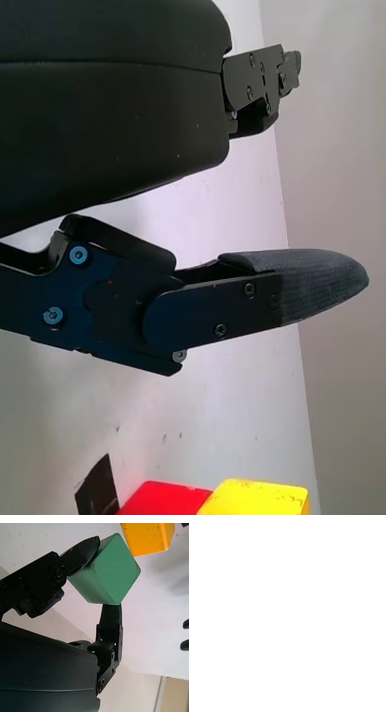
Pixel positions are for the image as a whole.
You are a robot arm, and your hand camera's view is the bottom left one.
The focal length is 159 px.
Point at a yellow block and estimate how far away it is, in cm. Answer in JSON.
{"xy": [148, 535], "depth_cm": 18.2}
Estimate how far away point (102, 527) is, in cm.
30.2
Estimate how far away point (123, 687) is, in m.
0.713
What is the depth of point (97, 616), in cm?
57.6
